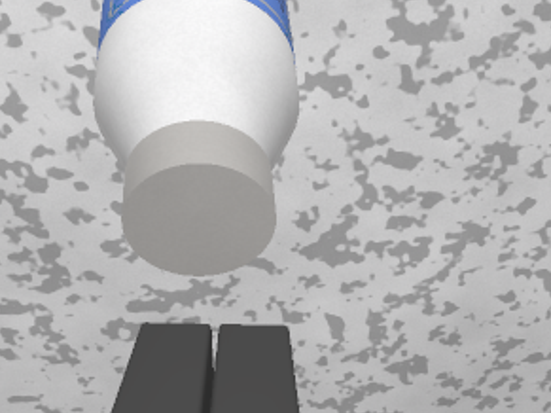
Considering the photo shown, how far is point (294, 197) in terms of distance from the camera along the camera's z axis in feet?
1.164

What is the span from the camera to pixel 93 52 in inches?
12.19

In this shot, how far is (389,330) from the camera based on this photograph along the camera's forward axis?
0.407m

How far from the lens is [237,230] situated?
0.196m

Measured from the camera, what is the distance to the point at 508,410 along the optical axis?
45.1 centimetres

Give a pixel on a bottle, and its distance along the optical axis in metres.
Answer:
(195, 61), 0.202 metres

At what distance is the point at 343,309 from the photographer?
0.397 meters

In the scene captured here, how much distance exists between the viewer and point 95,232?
36.0cm
